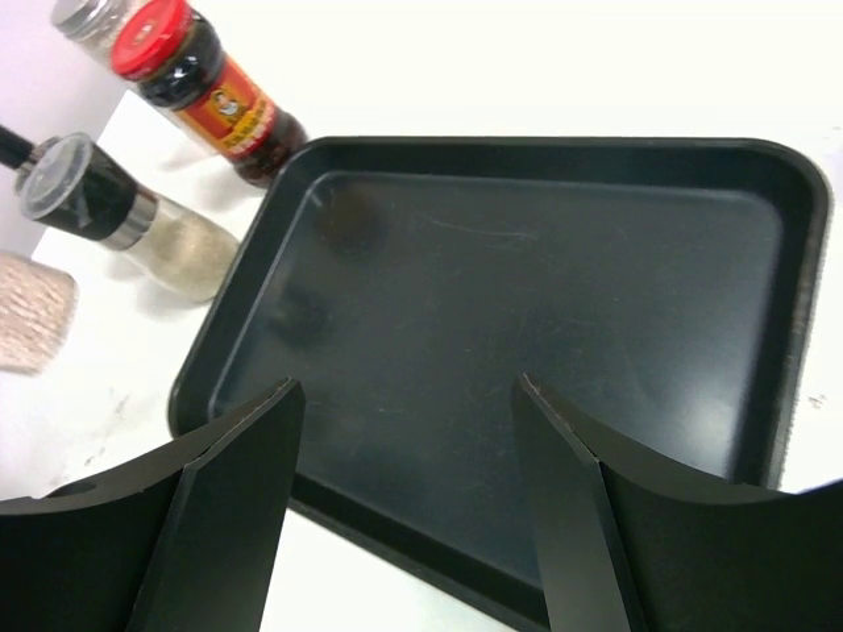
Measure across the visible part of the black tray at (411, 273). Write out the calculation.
True size ≈ 24.1 cm
Edge pixels: (407, 569), (619, 140)
Apparent size = √((619 − 407)² + (569 − 140)²) = 479 px
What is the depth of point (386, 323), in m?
0.323
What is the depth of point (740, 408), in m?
0.222
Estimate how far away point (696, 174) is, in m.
0.261
